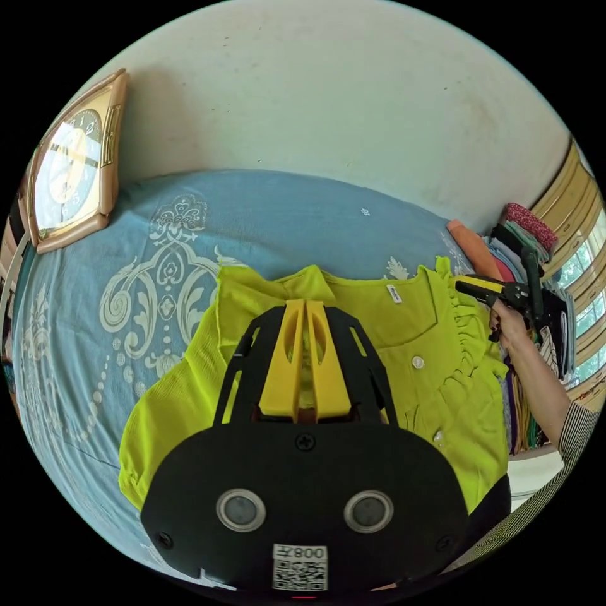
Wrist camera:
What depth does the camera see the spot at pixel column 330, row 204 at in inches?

15.3

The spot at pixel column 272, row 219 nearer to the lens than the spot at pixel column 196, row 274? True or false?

false

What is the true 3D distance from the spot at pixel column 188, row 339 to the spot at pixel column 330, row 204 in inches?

16.0

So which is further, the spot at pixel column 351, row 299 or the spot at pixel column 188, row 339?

spot at pixel column 351, row 299

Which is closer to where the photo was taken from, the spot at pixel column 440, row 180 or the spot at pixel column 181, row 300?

spot at pixel column 181, row 300

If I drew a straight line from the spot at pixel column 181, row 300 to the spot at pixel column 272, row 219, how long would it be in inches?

8.8

